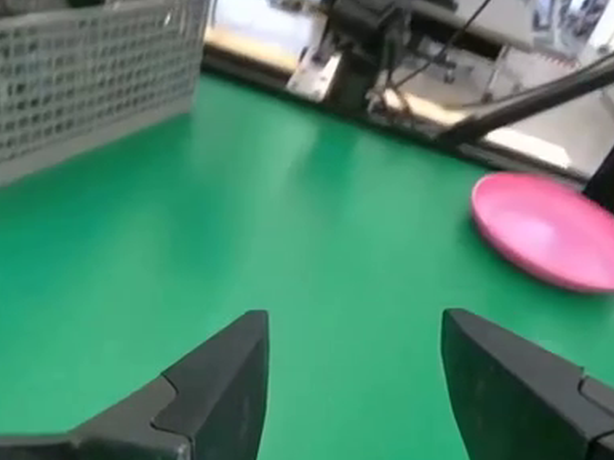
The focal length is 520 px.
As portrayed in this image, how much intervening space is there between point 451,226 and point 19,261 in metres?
0.412

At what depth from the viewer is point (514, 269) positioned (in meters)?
0.531

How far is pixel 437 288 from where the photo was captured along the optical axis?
474 mm

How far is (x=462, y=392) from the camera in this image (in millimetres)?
93

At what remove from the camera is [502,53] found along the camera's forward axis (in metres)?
1.132

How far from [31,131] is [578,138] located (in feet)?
11.053

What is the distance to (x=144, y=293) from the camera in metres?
0.379

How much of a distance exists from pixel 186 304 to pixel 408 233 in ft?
0.817

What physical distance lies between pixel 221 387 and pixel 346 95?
0.651m

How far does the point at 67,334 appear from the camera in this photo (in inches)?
13.17

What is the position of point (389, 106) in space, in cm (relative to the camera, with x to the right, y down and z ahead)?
(11.4, -17.1, 72.4)

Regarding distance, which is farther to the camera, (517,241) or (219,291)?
(517,241)

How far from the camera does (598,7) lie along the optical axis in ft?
14.946

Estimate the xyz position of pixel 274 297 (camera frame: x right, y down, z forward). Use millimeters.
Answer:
(-26, 54, 411)

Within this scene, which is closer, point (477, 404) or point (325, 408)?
point (477, 404)

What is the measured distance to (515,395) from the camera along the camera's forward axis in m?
0.074

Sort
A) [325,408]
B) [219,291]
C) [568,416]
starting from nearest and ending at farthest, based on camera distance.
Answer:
[568,416]
[325,408]
[219,291]

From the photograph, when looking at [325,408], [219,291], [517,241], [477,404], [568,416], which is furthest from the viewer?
[517,241]

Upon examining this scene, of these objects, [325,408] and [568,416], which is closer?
[568,416]

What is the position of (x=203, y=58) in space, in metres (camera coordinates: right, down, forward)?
(-0.140, -0.233, 0.712)

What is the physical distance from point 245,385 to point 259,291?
0.330 meters

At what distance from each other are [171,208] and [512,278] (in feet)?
1.110

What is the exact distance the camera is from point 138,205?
0.454m
